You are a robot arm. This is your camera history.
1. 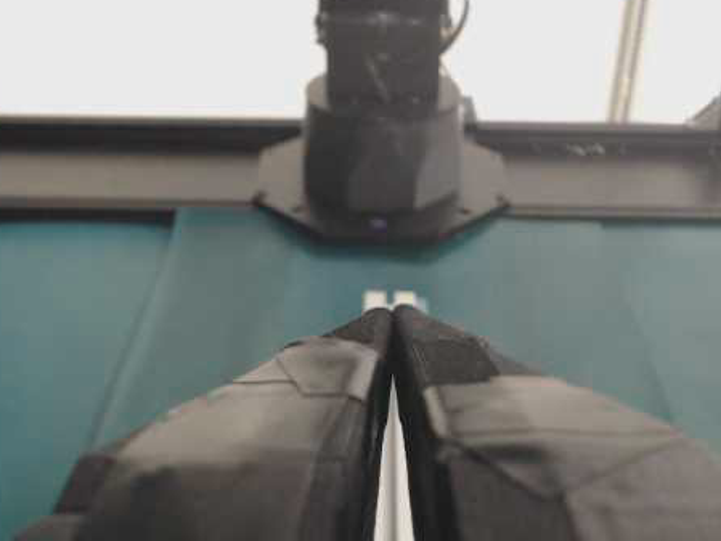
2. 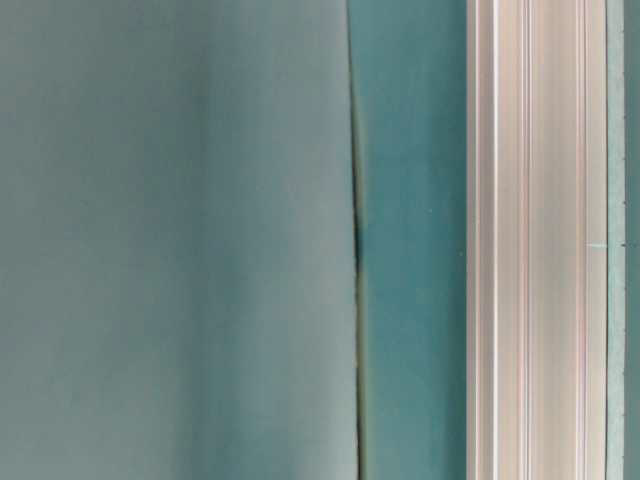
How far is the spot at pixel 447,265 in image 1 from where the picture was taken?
Approximately 632 millimetres
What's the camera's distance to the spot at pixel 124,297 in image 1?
Approximately 611 millimetres
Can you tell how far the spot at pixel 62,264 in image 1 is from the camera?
Approximately 650 millimetres
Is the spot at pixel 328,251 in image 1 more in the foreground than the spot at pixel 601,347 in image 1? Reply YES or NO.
NO
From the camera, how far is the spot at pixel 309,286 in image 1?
Approximately 609 millimetres
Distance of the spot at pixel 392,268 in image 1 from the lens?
Approximately 627 millimetres
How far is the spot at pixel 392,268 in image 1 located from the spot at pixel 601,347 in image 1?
Approximately 140 millimetres
